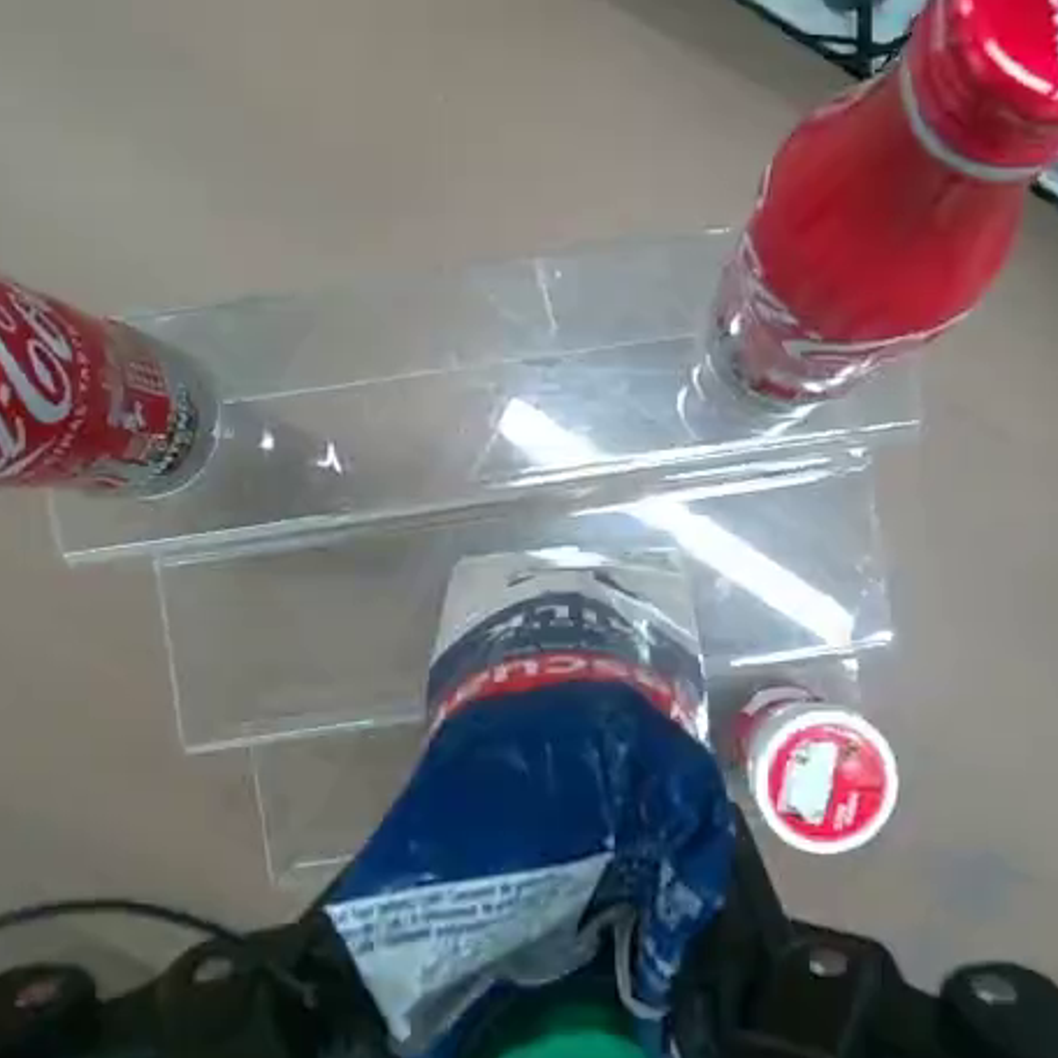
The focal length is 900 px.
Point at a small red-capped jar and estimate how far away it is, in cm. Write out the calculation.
Position in the image: (813, 773)
Opposite edges: (748, 786), (889, 748)
Apparent size = sqrt((889 - 748)^2 + (786 - 748)^2) = 146 px
Real size ≈ 5.5 cm
Depth = focal length * real size / apparent size = 900 * 5.5 / 146 = 33.9 cm
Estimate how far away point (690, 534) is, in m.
0.348
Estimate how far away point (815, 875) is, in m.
0.456
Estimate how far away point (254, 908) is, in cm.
45.2
